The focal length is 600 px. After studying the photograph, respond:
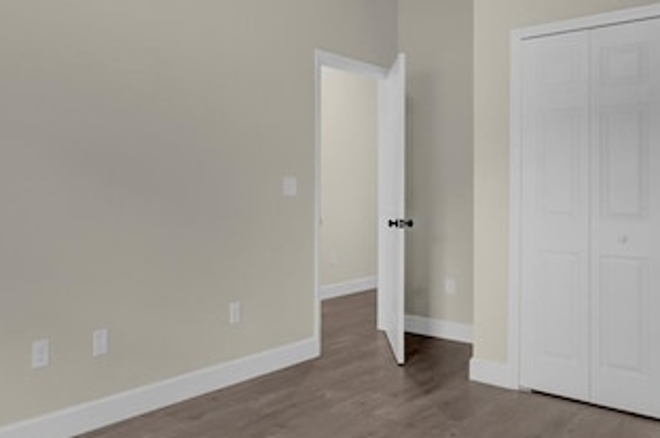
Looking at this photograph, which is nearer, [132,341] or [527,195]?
[132,341]

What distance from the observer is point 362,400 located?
136 inches

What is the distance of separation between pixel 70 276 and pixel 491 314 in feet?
8.12

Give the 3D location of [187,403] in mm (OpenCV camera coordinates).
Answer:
(-802, 1013, 3324)

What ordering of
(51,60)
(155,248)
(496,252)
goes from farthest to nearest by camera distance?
(496,252) > (155,248) > (51,60)

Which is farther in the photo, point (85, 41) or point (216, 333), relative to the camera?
point (216, 333)

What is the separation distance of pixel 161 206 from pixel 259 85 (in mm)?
1085

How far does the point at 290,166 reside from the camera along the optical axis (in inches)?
160

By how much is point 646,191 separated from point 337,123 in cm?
407

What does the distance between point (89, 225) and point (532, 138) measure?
99.4 inches

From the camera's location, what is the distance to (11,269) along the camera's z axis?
2.55 meters

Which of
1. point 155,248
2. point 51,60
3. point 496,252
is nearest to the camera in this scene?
point 51,60

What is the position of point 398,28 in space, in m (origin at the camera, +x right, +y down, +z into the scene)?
(0.55, -1.60, 5.10)

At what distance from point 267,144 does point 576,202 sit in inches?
72.4

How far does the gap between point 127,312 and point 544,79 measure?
2.66m

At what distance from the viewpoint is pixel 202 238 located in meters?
3.46

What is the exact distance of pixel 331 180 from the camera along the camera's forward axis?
6.85 m

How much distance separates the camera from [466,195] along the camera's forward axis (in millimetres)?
4831

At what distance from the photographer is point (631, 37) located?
3.34 meters

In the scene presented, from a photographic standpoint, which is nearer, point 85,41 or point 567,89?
point 85,41

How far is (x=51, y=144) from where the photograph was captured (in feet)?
8.81

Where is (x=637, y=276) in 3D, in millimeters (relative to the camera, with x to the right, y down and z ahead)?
(1584, 289, 3387)

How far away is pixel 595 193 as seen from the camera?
3484mm
